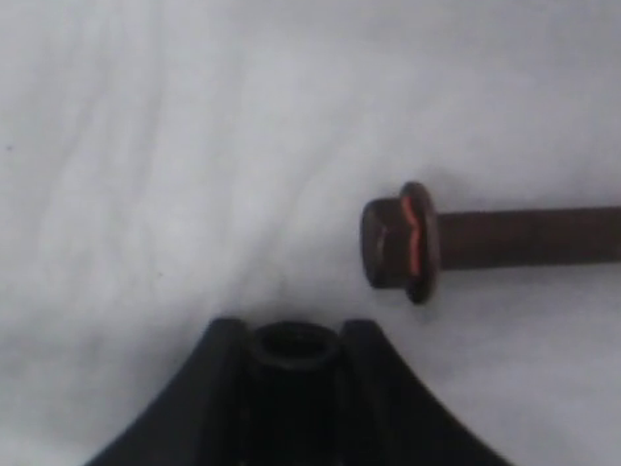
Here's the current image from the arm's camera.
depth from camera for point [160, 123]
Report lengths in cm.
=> 11.7cm
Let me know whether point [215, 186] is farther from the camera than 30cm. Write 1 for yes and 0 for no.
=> 0
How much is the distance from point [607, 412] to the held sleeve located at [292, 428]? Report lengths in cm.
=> 7.1cm
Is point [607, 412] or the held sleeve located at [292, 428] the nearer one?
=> The held sleeve located at [292, 428]
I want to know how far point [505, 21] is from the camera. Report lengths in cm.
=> 11.4cm
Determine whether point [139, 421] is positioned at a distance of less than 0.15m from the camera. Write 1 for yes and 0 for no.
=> 1
